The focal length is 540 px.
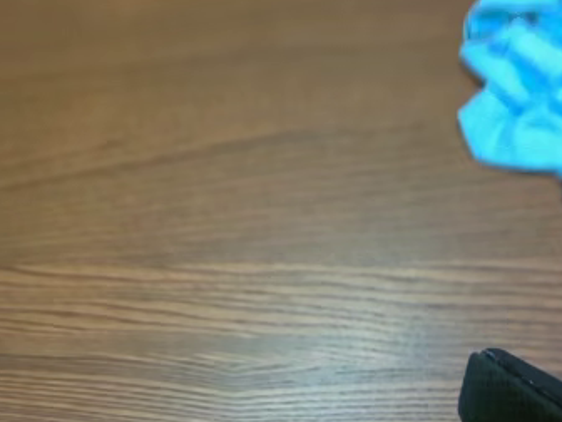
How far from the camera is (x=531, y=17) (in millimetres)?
461

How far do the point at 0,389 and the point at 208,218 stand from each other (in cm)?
20.5

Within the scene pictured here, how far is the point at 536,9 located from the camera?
0.460 m

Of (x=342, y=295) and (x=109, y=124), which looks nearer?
(x=342, y=295)

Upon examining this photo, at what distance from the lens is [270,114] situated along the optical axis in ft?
1.552

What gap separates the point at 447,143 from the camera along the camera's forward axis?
441 millimetres

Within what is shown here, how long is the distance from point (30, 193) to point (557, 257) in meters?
0.420

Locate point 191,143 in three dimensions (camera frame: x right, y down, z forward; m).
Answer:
(-0.080, -0.060, 0.471)

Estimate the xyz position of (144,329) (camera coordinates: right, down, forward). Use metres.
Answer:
(-0.103, 0.088, 0.402)

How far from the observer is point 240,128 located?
18.59 inches

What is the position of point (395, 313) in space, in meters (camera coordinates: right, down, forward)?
(0.076, 0.070, 0.389)

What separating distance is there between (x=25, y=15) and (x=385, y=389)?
0.534 metres

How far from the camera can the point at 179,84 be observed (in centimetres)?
50.2

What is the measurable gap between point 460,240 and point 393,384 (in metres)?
0.112

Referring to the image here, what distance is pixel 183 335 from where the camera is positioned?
39.8 centimetres

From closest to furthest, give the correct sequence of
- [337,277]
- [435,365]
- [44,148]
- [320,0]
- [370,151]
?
[435,365] < [337,277] < [370,151] < [44,148] < [320,0]

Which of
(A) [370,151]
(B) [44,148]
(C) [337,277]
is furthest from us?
(B) [44,148]

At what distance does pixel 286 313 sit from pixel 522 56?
271 millimetres

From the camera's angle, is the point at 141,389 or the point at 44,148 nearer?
the point at 141,389

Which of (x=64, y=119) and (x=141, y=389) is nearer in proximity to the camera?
(x=141, y=389)

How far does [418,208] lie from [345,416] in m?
0.157

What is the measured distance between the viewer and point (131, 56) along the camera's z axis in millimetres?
527

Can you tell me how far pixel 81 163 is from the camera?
47.6cm
